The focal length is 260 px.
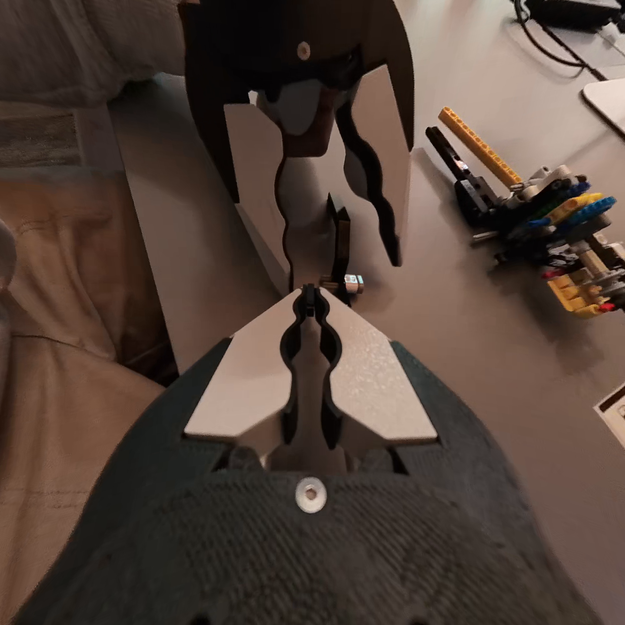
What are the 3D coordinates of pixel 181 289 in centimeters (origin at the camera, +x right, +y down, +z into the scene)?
(-8.1, -1.4, 16.4)

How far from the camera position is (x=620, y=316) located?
0.207 m

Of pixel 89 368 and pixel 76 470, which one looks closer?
pixel 76 470

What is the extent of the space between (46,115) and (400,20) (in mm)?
1592

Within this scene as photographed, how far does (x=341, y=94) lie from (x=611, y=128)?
15.35 inches

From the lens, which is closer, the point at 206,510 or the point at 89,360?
the point at 206,510

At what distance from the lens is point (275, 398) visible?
0.073 metres

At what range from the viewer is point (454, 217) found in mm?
221

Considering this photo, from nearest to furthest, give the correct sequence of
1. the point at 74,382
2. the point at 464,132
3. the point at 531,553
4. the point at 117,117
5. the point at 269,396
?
the point at 531,553 < the point at 269,396 < the point at 74,382 < the point at 117,117 < the point at 464,132

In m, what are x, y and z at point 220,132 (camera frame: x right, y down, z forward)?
(-0.042, -0.081, 0.120)

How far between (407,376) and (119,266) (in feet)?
0.813

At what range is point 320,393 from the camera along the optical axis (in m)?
0.153

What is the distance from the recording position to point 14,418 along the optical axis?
0.464 ft

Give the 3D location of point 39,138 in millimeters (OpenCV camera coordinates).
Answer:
(-1047, -667, 1012)

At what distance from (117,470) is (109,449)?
0.143 meters

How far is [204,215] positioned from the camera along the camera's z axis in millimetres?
185

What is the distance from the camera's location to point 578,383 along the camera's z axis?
180mm

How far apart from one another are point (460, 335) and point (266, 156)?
0.162m

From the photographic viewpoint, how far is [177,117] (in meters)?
0.215

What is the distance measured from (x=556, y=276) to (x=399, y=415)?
0.197 meters

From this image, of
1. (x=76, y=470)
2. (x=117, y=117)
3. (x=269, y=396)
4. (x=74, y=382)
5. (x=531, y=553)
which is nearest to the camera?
(x=531, y=553)

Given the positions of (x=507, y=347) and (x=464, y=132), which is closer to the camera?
(x=507, y=347)

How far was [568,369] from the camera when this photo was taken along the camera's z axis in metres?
0.183
